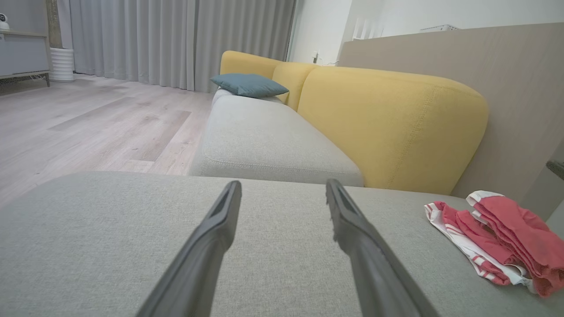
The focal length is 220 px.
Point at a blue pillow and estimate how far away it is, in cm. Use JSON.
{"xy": [247, 85], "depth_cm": 161.5}
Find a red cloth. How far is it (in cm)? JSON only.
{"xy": [516, 238], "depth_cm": 31.2}
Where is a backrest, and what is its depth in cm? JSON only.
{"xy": [404, 120], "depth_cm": 65.4}
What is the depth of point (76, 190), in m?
0.331
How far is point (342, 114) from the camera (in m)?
1.002
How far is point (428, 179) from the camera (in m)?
0.699
